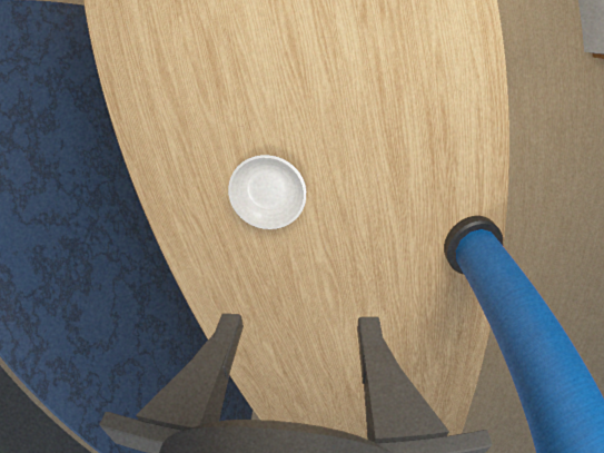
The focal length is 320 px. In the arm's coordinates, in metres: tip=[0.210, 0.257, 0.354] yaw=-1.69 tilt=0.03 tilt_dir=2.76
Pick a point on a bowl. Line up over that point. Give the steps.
Bowl: pixel (267, 191)
Going straight down, the gripper lands at: (320, 148)
Error right in the image: about -0.068 m
Error up in the image: about -0.055 m
Image right, in the arm's axes = (cos(yaw), sin(yaw)) = (cos(-1.69), sin(-1.69)) = (-0.119, -0.993)
Image up, in the arm's axes = (-sin(yaw), cos(yaw)) = (0.993, -0.119)
Move = error right * image right + error up * image up = -0.068 * (-0.119, -0.993) + (-0.055) * (0.993, -0.119) = (-0.047, 0.074) m
New position = tip + move = (0.210, 0.257) + (-0.047, 0.074) = (0.163, 0.331) m
Distance to move = sqrt((-0.047)^2 + 0.074^2) = 0.088 m
Lined up already (within 0.02 m)? 0.088 >= 0.02, so no
